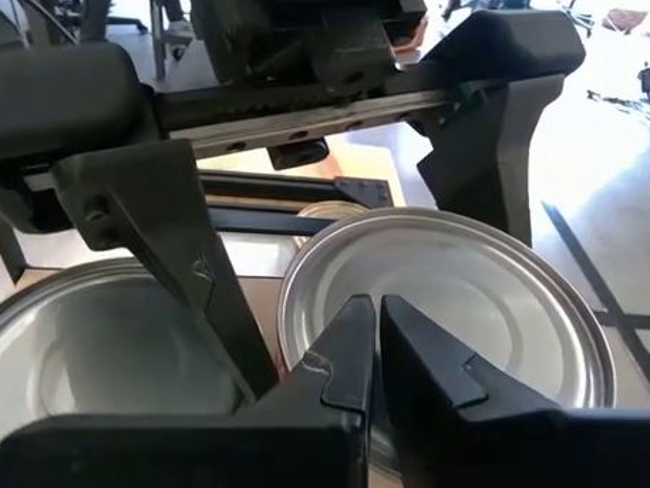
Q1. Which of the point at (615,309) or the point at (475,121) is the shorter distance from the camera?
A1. the point at (475,121)

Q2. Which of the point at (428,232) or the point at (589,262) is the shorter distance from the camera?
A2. the point at (428,232)

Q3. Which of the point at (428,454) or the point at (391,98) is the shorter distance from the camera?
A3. the point at (428,454)

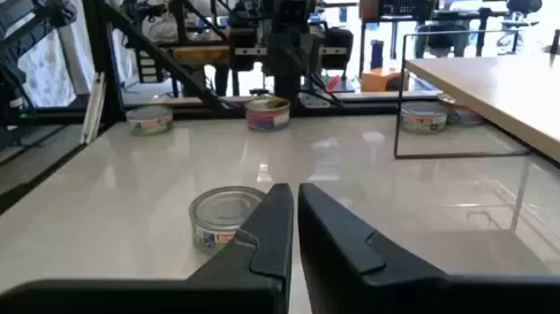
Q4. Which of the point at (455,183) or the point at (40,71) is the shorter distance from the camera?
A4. the point at (455,183)

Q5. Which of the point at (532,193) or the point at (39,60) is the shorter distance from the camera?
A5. the point at (532,193)

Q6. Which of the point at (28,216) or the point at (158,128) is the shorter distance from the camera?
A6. the point at (28,216)

